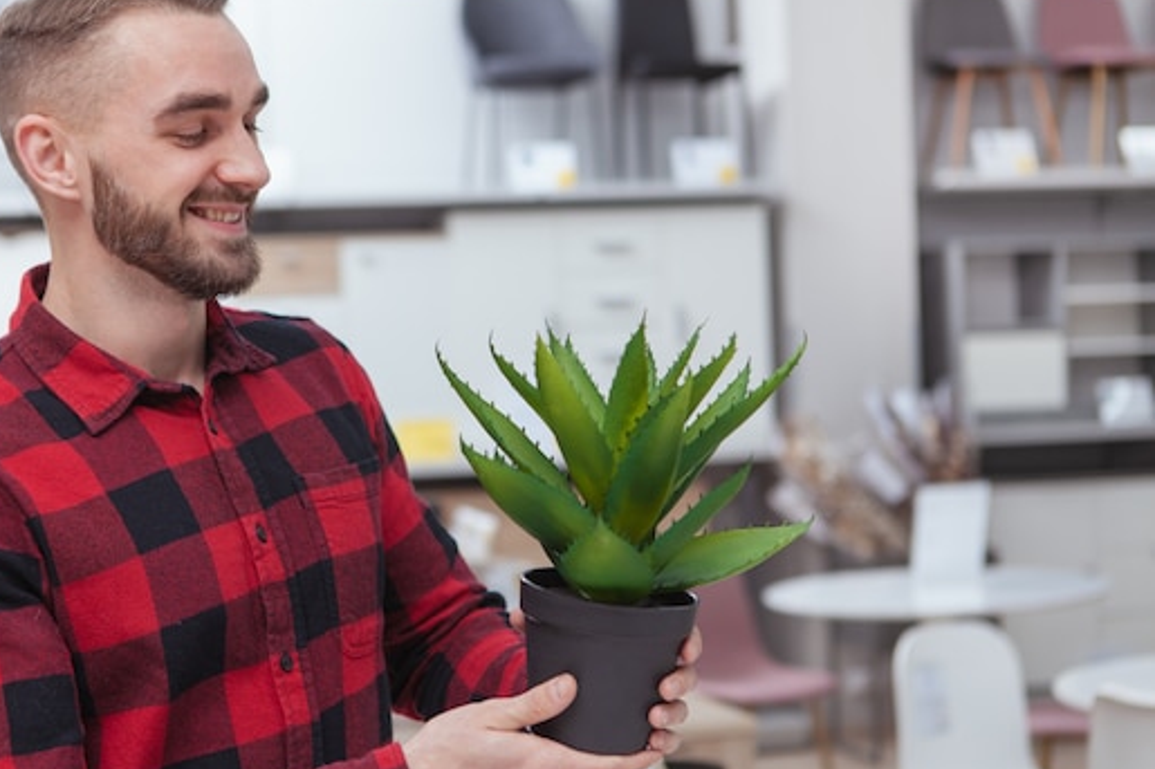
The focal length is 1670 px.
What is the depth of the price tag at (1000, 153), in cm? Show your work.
Edges: (972, 154), (1037, 154)
Real span ≈ 27.2 cm
Apparent span = 1037 − 972 = 65 px
Distance from the camera = focal length × real span ÷ apparent span = 1670 × 27.2 ÷ 65 = 698.8 cm
